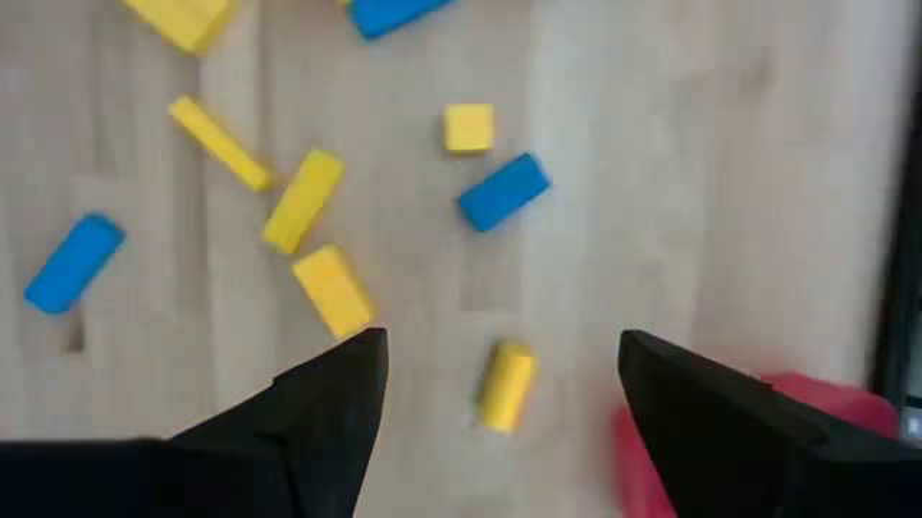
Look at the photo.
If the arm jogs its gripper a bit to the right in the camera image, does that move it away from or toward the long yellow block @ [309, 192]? away from
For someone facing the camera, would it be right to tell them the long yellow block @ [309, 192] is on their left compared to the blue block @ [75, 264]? yes
